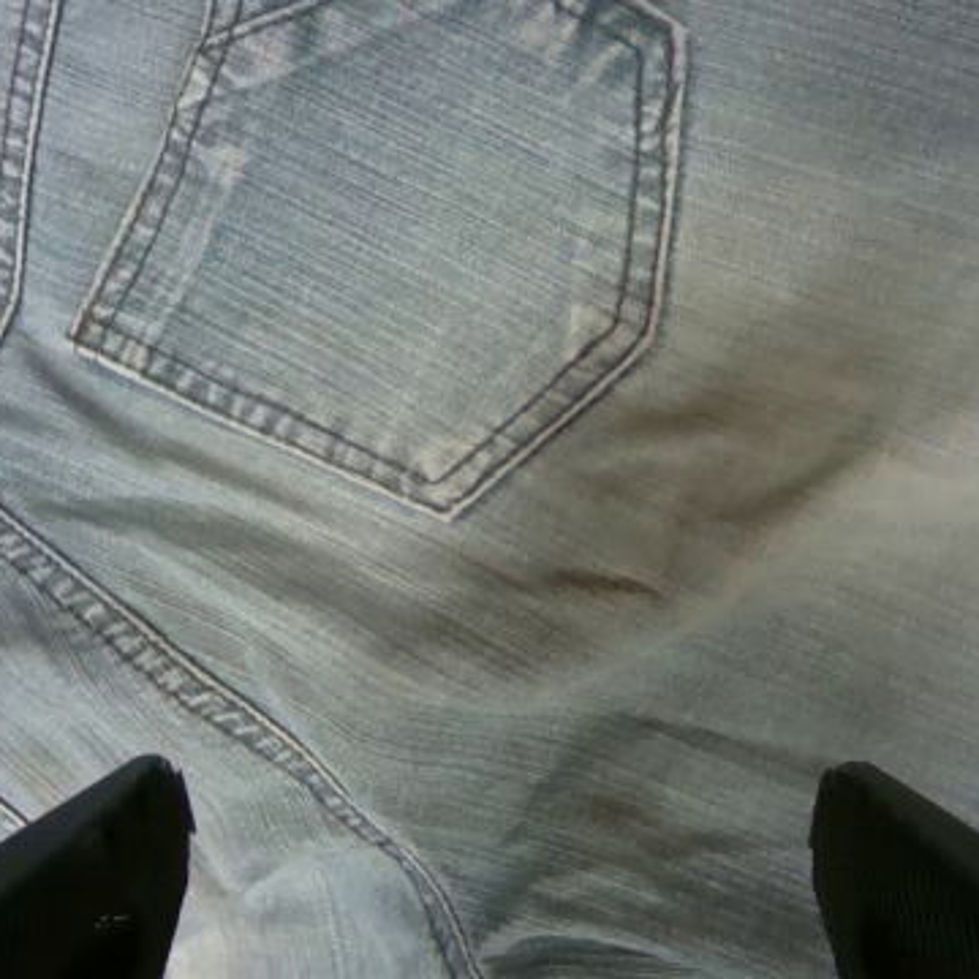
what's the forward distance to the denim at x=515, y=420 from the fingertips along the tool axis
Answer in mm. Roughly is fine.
128
